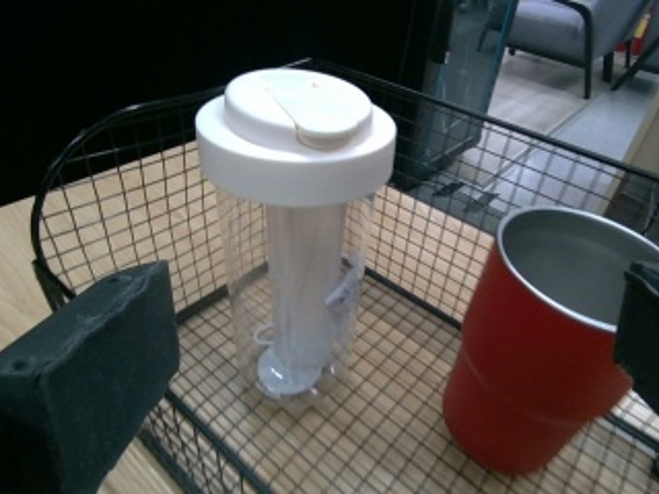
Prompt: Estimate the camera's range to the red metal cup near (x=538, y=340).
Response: 17.3 centimetres

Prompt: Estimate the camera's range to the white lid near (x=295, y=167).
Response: 16.3 centimetres

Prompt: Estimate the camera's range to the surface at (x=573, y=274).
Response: 23.1 centimetres

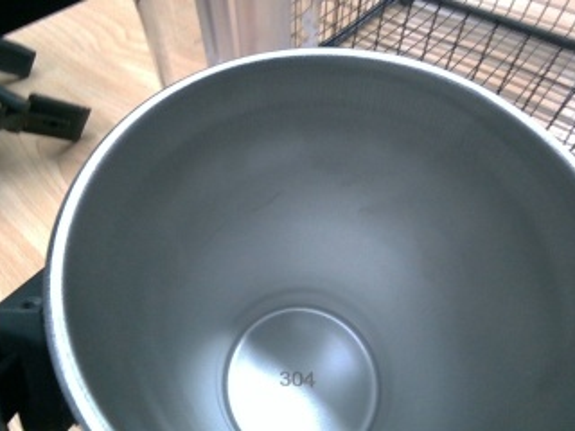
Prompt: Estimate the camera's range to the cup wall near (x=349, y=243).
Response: 12.6 centimetres

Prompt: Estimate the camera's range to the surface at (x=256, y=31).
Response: 13.6 centimetres

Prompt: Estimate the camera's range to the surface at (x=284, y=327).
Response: 14.2 centimetres

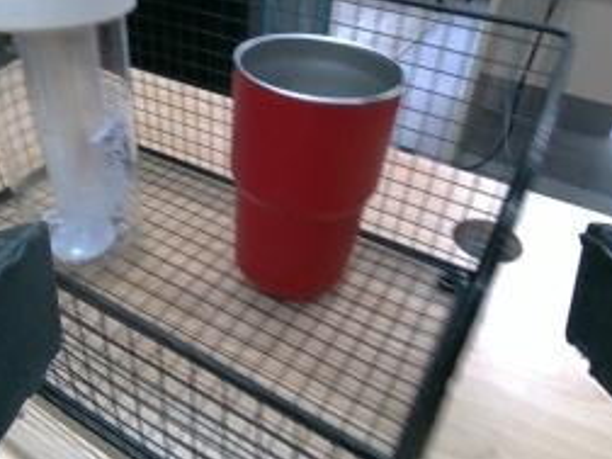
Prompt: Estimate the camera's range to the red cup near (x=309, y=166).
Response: 24.2 centimetres

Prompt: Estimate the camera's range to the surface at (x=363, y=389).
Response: 27.7 centimetres

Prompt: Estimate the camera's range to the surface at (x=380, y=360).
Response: 29.2 centimetres

